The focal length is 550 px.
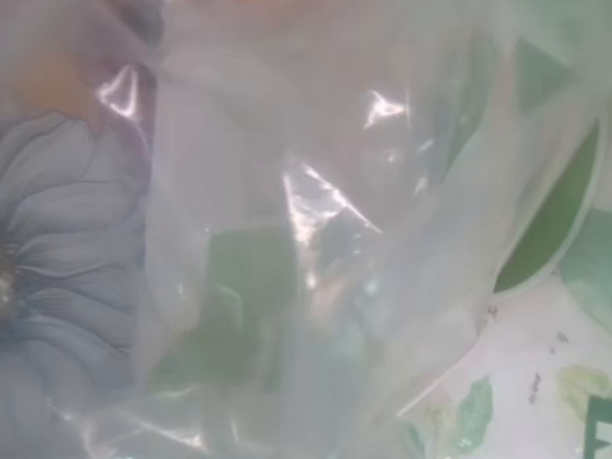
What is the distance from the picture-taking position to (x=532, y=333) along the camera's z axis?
18.8 cm

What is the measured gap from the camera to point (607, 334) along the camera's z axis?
0.162 m

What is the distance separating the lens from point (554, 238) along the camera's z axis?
0.186 m

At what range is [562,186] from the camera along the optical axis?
0.186 m

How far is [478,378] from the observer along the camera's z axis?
0.208 meters

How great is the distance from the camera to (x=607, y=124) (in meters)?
0.174

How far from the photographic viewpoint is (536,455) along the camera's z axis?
180 mm
